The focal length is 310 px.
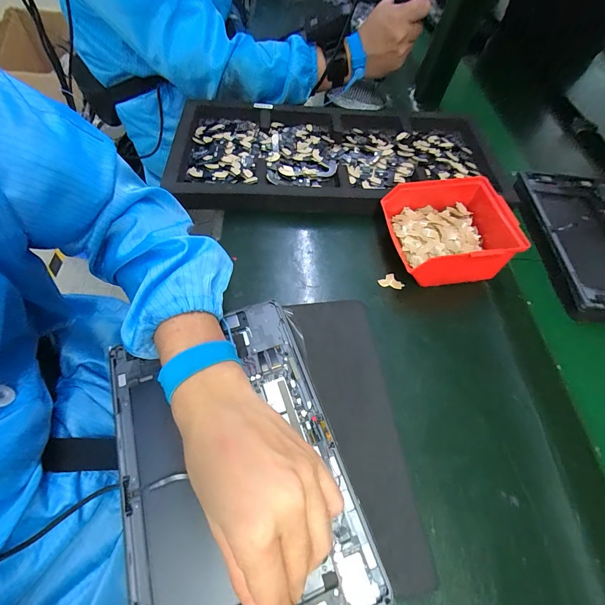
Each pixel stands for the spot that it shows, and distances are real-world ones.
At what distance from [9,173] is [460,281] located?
0.432 m

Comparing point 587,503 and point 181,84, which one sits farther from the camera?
point 181,84

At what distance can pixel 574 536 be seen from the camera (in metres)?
0.264

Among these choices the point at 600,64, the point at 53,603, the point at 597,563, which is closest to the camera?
the point at 597,563

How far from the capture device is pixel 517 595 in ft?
0.801

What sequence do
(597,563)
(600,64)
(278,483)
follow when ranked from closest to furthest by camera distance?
(278,483) < (597,563) < (600,64)

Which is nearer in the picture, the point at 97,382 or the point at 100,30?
the point at 97,382

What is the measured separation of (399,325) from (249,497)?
254 millimetres

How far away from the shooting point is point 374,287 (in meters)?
0.386

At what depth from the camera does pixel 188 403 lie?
20.9 centimetres

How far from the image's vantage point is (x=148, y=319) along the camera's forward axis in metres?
0.234

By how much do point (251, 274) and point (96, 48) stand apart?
1.708 ft

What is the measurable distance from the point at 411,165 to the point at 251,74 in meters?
0.291

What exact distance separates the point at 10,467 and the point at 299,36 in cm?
63.0

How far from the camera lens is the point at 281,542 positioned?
167mm

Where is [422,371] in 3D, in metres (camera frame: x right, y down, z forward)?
(0.127, 0.073, 0.333)

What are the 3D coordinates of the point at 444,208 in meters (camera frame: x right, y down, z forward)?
(0.190, -0.126, 0.421)

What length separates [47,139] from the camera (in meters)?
0.222

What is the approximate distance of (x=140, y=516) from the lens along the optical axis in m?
0.238

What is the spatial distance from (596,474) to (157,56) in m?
0.734

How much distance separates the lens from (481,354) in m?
0.349

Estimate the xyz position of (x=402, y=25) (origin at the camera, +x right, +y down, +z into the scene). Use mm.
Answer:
(149, -412, 468)

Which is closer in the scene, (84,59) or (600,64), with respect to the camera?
(84,59)
